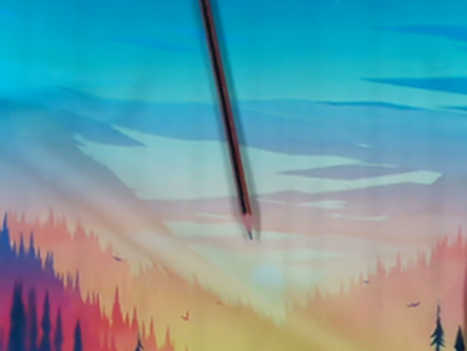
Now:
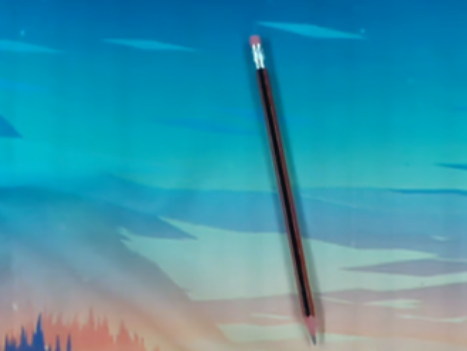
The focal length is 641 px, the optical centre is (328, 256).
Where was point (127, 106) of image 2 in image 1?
[84, 26]
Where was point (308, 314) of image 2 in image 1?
[245, 212]
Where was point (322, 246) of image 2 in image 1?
[258, 153]
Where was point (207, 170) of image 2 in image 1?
[155, 84]
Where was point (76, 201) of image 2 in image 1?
[38, 112]
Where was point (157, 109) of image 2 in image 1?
[111, 29]
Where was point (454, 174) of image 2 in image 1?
[376, 87]
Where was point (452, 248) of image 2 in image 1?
[374, 154]
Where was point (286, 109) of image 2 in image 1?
[227, 29]
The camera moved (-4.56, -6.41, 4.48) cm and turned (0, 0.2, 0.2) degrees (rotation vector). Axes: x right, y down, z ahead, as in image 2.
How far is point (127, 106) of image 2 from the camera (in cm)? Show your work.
In image 1: (84, 26)
Lens distortion: small
Without the rotation = (84, 26) rotated by (0, -0.2, -0.2) degrees = (81, 27)
Shift in y = 27 - 106 = -79 px
Pixels from centre = 27 - 256 = -229 px
Depth = (focal length · move down - pixels from centre · move ahead) / shift = (641 · (-6.41) - (-229) · 4.48) / (-79) = (-4108.81 - (-1025.92)) / (-79) = -3082.89 / (-79) = 39.0 cm
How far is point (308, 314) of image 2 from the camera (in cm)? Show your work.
In image 1: (245, 212)
Lens distortion: small
Without the rotation = (245, 212) rotated by (0, -0.2, -0.2) degrees = (243, 212)
Shift in y = 212 - 314 = -102 px
Pixels from centre = 212 - 256 = -44 px
Depth = (focal length · move down - pixels from centre · move ahead) / shift = (641 · (-6.41) - (-44) · 4.48) / (-102) = (-4108.81 - (-197.12)) / (-102) = -3911.69 / (-102) = 38.3 cm
